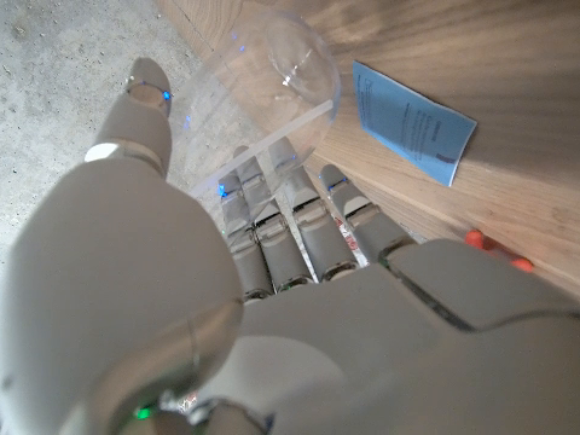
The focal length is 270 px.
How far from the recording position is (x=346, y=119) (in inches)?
9.99

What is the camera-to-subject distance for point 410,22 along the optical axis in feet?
0.417

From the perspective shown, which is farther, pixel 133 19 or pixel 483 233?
pixel 133 19

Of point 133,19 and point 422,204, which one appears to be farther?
point 133,19

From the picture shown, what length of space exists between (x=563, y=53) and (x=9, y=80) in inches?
34.12

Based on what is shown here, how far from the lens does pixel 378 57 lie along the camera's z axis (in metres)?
0.159

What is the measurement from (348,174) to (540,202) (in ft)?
0.781

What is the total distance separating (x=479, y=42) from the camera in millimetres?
113

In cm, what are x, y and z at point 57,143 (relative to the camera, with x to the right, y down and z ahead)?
(-58.8, -17.4, 60.0)

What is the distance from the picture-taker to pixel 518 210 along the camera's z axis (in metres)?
0.171

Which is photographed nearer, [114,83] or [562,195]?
[562,195]

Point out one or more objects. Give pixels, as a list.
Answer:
- clear dispenser bottle (283,73)

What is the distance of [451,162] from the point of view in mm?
176

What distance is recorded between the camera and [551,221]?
0.158m

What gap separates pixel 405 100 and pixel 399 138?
0.113 feet

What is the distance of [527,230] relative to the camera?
0.178 m

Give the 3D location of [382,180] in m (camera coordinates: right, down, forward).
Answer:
(0.094, -0.035, 0.302)

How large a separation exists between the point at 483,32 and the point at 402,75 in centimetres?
5.0
